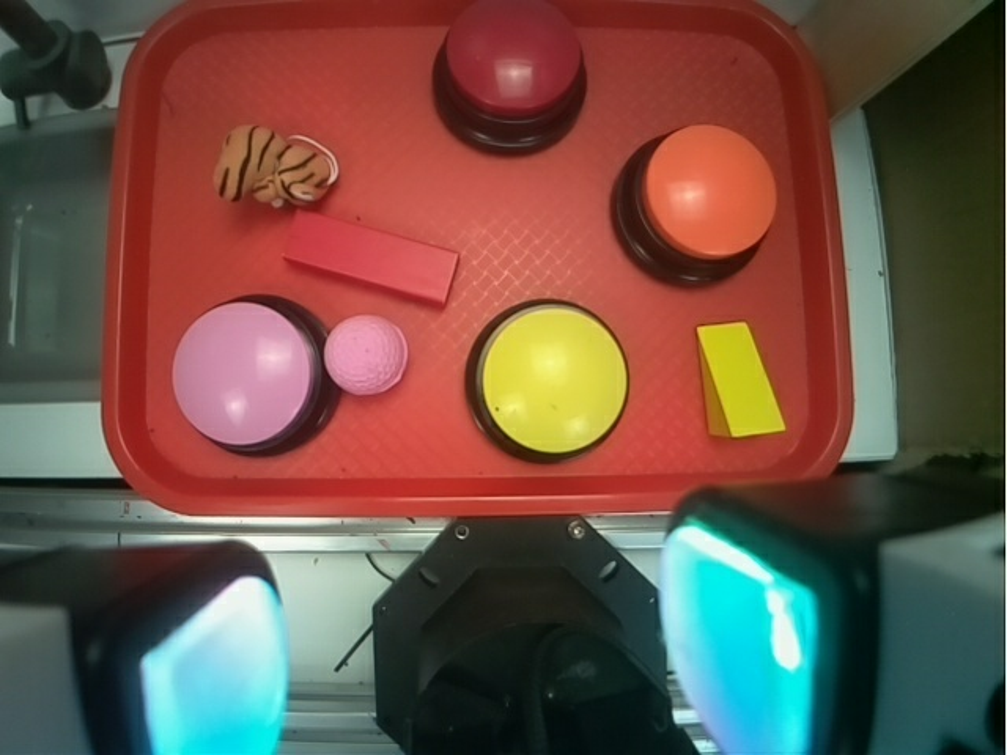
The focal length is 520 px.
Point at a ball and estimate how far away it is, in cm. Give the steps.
Position in the image: (367, 354)
Edges: (324, 355), (408, 355)
Span in pixels = 408 - 324 = 84 px
Real span ≈ 4.0 cm
Distance = focal length × real span / span in pixels = 520 × 4.0 / 84 = 24.8 cm
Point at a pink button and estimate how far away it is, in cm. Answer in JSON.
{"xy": [250, 375], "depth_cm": 24.5}
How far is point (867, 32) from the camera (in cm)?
24.3
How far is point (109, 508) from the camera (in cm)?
27.5
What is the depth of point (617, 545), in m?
0.280
